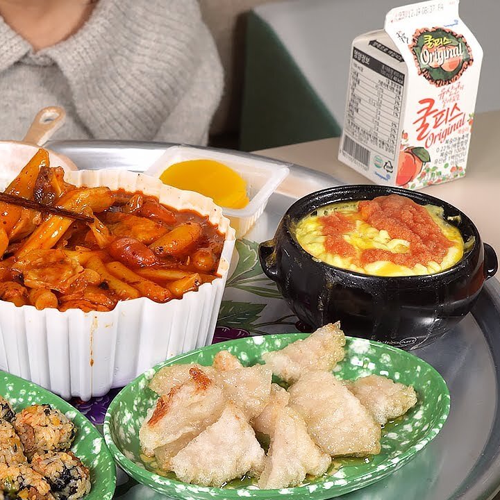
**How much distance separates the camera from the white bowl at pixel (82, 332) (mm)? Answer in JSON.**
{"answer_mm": 787}

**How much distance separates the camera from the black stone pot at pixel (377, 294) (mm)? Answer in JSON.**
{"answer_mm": 813}

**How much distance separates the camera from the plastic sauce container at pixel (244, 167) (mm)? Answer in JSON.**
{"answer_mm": 990}

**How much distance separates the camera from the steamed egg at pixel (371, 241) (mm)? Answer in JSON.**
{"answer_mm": 847}

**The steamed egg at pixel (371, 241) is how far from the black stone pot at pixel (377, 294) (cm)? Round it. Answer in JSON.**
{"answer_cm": 5}

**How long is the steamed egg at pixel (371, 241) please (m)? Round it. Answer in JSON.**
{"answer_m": 0.11}

